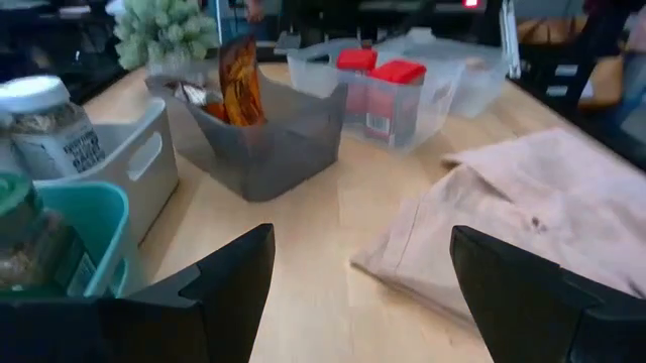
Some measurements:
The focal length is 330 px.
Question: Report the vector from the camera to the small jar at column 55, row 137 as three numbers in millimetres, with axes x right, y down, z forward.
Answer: (-220, -38, 262)

